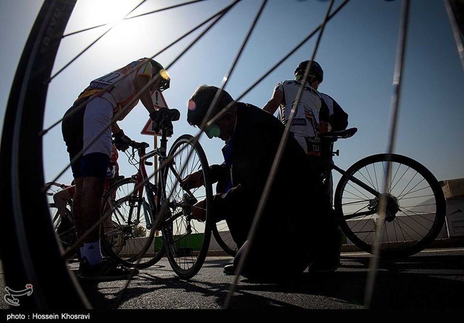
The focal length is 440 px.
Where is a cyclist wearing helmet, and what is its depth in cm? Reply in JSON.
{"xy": [99, 152], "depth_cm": 208.3}
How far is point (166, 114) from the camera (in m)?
2.372
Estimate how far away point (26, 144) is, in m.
1.161
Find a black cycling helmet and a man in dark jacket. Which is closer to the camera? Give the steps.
Black cycling helmet: at (162, 76), depth ≈ 239.2 cm
Man in dark jacket: at (250, 183), depth ≈ 174.3 cm
Comparison: 174.3 < 239.2
Answer: man in dark jacket
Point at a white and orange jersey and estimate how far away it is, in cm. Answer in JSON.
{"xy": [120, 86], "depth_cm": 229.5}
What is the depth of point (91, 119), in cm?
211.6
